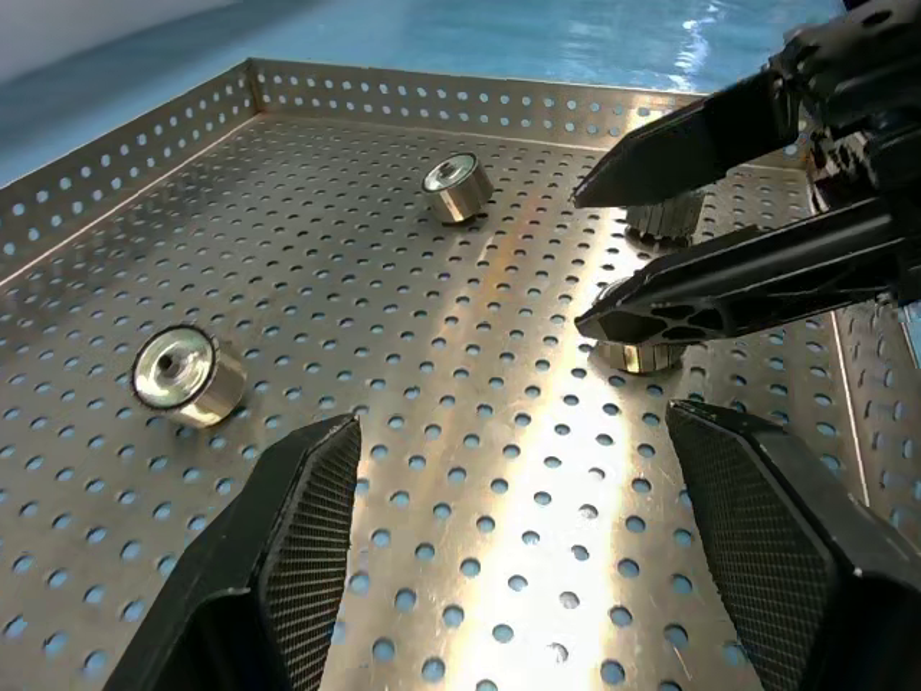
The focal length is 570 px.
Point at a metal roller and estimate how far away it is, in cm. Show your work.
Pixel: (455, 186)
Endpoints: (431, 203), (485, 173)
Apparent size = √((485 − 431)² + (203 − 173)²) = 62 px
Physical size ≈ 3.5 cm
Distance = focal length × physical size / apparent size = 570 × 3.5 / 62 = 32.2 cm
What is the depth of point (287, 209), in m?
0.356
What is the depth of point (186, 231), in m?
0.340
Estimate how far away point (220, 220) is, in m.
0.348
